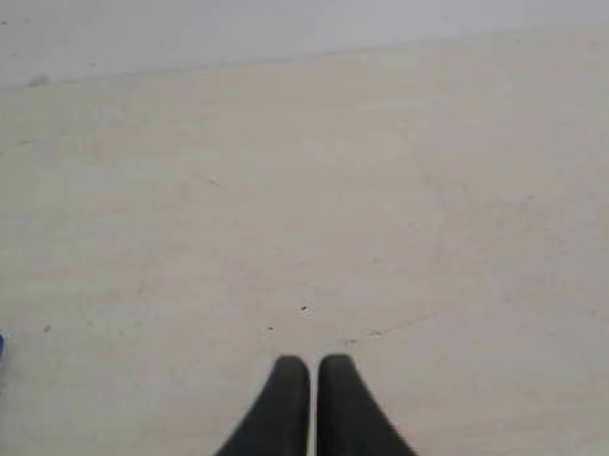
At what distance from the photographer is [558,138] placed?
0.478 m

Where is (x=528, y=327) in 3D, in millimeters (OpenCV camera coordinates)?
(116, 51, 329)

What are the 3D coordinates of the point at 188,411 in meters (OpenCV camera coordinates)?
(-0.055, 0.088, 0.311)

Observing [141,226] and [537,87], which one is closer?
[141,226]

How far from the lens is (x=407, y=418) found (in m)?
0.294

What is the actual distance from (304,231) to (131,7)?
317mm

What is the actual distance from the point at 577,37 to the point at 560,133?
0.199m

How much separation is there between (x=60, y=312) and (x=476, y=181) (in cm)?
28.0

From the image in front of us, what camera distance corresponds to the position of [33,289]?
40.3cm

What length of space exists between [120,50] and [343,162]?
0.278 metres

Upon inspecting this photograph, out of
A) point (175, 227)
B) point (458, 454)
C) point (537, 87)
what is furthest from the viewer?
point (537, 87)

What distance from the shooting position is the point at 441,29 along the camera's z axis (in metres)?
0.638

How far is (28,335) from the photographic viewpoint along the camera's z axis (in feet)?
1.214

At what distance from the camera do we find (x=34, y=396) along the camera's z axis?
0.333 meters

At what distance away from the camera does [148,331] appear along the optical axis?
0.359 m

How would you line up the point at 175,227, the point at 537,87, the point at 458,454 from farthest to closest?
the point at 537,87, the point at 175,227, the point at 458,454

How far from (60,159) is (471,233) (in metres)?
0.334

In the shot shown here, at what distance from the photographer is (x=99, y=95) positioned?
0.619 meters

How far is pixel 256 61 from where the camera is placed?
0.646 meters

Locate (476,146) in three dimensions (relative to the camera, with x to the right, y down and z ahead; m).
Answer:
(0.130, -0.061, 0.481)

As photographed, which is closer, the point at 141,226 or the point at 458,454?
the point at 458,454

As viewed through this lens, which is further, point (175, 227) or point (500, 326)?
point (175, 227)
